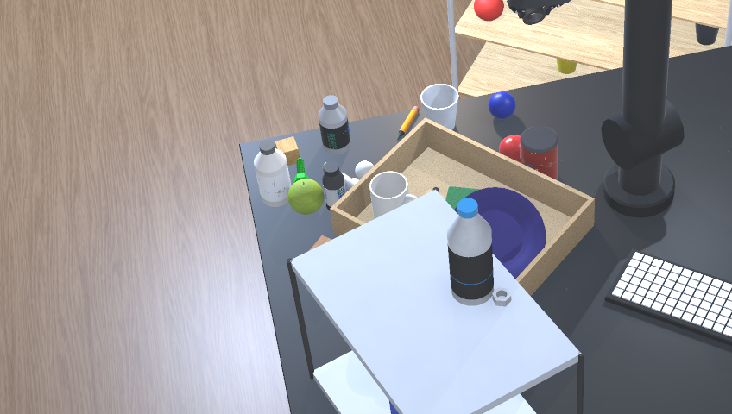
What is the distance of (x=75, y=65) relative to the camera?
4.382 m

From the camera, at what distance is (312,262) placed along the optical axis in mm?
2342

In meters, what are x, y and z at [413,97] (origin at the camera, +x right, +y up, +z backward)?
(0.135, 0.313, -4.147)

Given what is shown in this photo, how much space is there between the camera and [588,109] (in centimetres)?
298.5

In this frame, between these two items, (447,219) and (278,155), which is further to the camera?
(278,155)

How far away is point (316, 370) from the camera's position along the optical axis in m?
2.569

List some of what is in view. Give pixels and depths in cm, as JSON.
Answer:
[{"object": "cup", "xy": [440, 104], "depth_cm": 298.8}, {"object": "bolt", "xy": [300, 170], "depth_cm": 291.2}]

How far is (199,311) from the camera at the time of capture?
3.675 m

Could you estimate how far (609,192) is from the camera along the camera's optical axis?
2773 mm

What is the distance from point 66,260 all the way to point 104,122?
0.532 metres

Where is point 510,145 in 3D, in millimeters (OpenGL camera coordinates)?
(285, 122, -2857)

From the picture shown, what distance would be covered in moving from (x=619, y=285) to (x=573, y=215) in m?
0.196

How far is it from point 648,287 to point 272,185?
749 millimetres

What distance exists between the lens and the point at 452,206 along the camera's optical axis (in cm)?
279.3

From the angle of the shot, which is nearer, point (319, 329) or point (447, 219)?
point (447, 219)

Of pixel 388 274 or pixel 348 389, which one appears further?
pixel 348 389

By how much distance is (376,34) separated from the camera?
4.354 meters

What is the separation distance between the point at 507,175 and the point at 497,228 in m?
0.145
